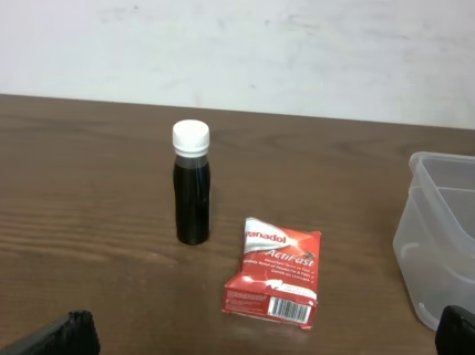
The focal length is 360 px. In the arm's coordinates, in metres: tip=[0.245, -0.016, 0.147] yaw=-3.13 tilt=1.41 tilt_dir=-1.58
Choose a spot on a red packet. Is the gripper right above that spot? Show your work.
Red packet: at (275, 286)
Where the gripper would land: below the picture
Offset right in the picture ≈ 0.027 m
Offset up in the picture ≈ 0.122 m
Picture right, in the arm's axes = (cos(yaw), sin(yaw)) = (cos(-3.13), sin(-3.13)) = (-1.000, -0.012)
Picture up, in the arm's axes = (-sin(yaw), cos(yaw)) = (0.012, -1.000)
Move = offset right × picture right + offset up × picture up = 0.027 × (-1.000, -0.012) + 0.122 × (0.012, -1.000) = (-0.026, -0.122) m
Target = tip + move = (0.245, -0.016) + (-0.026, -0.122) = (0.219, -0.138) m
Distance to move = √((-0.026)² + (-0.122)²) = 0.125 m
Lined up (within 0.02 m)? 0.125 ≥ 0.02, so no
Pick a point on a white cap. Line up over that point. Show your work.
White cap: at (190, 137)
Where the gripper would land: below the picture
Offset right in the picture ≈ -0.048 m
Offset up in the picture ≈ 0.205 m
Picture right, in the arm's axes = (cos(yaw), sin(yaw)) = (cos(-3.13), sin(-3.13)) = (-1.000, -0.012)
Picture up, in the arm's axes = (-sin(yaw), cos(yaw)) = (0.012, -1.000)
Move = offset right × picture right + offset up × picture up = -0.048 × (-1.000, -0.012) + 0.205 × (0.012, -1.000) = (0.050, -0.204) m
Target = tip + move = (0.245, -0.016) + (0.050, -0.204) = (0.295, -0.220) m
Distance to move = √(0.050² + (-0.204)²) = 0.210 m
Lined up to begin with (within 0.02 m)? 0.210 ≥ 0.02, so no
